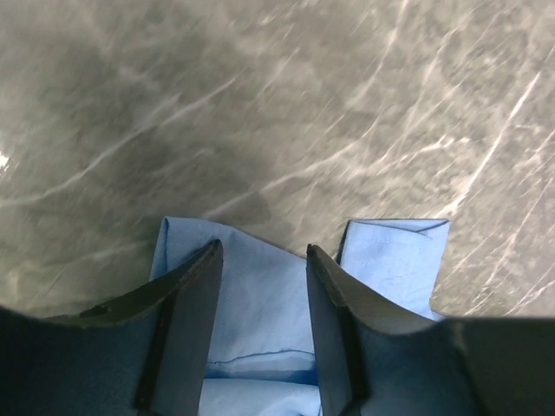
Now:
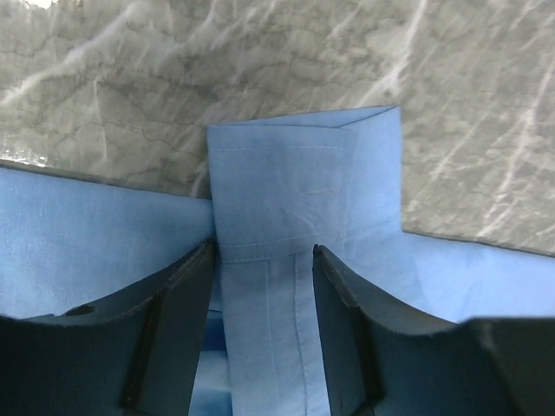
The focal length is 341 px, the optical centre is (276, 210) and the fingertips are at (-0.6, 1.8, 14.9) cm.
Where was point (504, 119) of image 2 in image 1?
[500, 237]
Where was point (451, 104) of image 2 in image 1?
[477, 224]
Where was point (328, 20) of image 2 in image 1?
[437, 167]
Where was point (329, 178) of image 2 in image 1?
[406, 264]
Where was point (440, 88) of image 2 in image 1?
[476, 214]
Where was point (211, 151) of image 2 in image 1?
[348, 238]
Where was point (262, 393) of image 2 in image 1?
out of view
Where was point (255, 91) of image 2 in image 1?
[387, 202]
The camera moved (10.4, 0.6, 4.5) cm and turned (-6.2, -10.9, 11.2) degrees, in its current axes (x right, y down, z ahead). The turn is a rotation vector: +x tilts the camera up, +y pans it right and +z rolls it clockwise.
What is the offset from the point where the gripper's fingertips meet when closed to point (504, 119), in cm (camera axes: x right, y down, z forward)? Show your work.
Same point in image 1: (500, 237)
Lens distortion: small
Without the rotation = (500, 237) rotated by (6.2, 10.9, -11.2) degrees = (606, 143)
Parallax in x = 606 - 504 = 102 px
Pixels from centre = 606 - 276 = 330 px
Depth = (focal length · move right - pixels from centre · move ahead) / parallax = (341 · 10.4 - 330 · 4.5) / 102 = (3546.4 - 1485) / 102 = 2061.4 / 102 = 20.2 cm
Right of the camera ≈ 13.7 cm
Down from the camera ≈ -5.5 cm
Offset = (right, down, depth) - fingertips = (13.7, -5.5, 20.2) - (-0.6, 1.8, 14.9) = (14.3, -7.3, 5.3) cm
Between the fingers? no
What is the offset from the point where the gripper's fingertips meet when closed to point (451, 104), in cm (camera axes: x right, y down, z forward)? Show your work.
Same point in image 1: (477, 224)
Lens distortion: small
Without the rotation = (477, 224) rotated by (6.2, 10.9, -11.2) degrees = (574, 134)
Parallax in x = 574 - 451 = 123 px
Pixels from centre = 574 - 276 = 298 px
Depth = (focal length · move right - pixels from centre · move ahead) / parallax = (341 · 10.4 - 298 · 4.5) / 123 = (3546.4 - 1341) / 123 = 2205.4 / 123 = 17.9 cm
Right of the camera ≈ 9.3 cm
Down from the camera ≈ -5.7 cm
Offset = (right, down, depth) - fingertips = (9.3, -5.7, 17.9) - (-0.6, 1.8, 14.9) = (9.9, -7.5, 3.0) cm
Between the fingers? no
